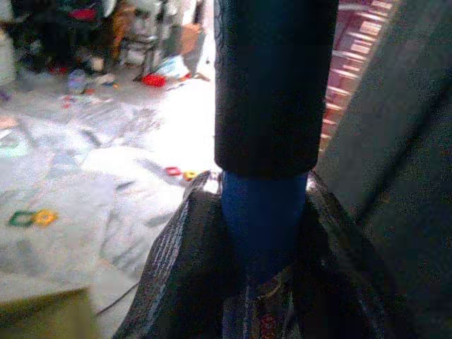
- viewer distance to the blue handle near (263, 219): 0.062 metres.
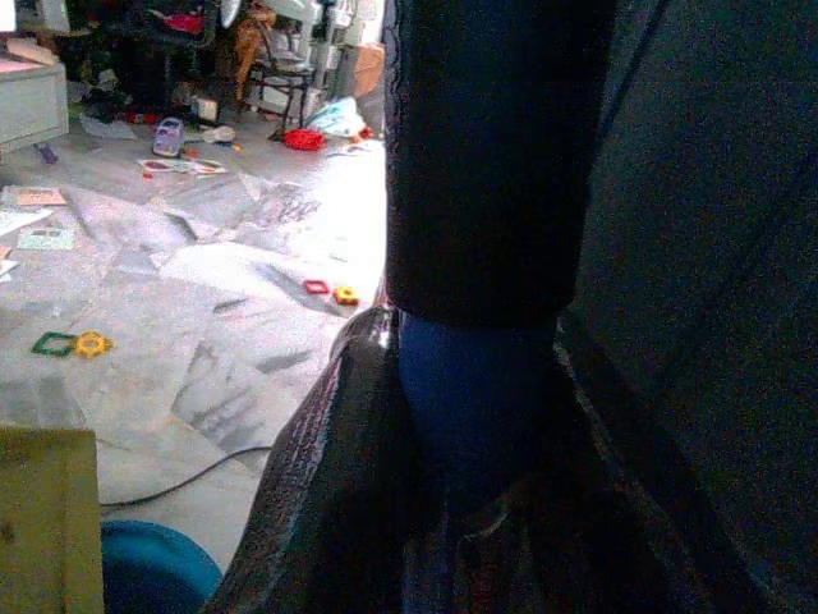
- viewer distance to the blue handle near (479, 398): 0.064 metres.
